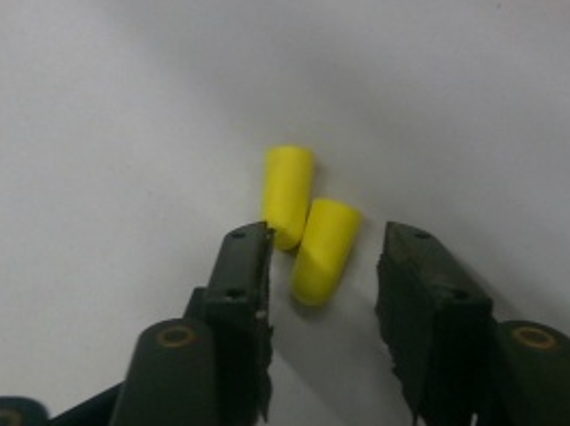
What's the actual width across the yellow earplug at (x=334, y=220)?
1.0cm.
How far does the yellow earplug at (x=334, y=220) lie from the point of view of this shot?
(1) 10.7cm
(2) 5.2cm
(1)
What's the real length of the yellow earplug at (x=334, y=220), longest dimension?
2.5cm.
